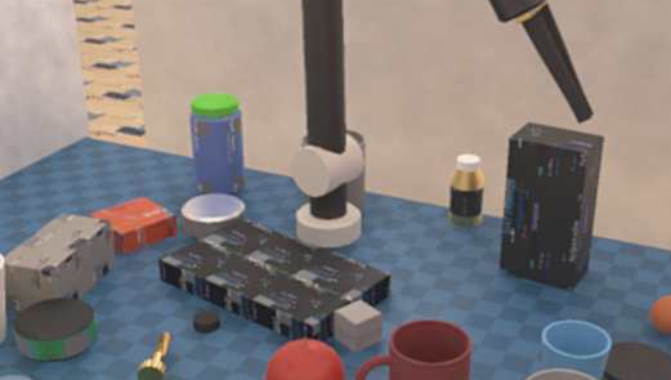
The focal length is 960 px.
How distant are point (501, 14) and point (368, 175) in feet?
2.369

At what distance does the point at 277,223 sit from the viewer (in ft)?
4.388

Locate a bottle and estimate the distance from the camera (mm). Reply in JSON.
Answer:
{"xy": [466, 192], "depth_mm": 1300}

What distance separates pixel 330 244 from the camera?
49.63 inches

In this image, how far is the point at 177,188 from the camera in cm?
144.8

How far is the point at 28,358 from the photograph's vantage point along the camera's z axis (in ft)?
3.421

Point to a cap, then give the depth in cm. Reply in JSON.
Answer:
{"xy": [206, 322], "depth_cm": 108.2}

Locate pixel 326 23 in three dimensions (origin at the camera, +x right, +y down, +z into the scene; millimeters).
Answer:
(-11, -200, 1161)

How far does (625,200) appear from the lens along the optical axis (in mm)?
1452

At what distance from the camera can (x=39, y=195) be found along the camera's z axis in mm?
1431

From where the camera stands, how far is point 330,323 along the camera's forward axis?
3.494 ft

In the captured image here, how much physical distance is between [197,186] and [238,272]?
30.8cm

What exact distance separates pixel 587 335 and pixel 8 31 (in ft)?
3.192

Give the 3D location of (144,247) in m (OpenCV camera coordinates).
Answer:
(-0.253, 0.077, 1.275)

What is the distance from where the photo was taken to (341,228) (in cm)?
125.5

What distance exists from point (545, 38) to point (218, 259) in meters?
0.480
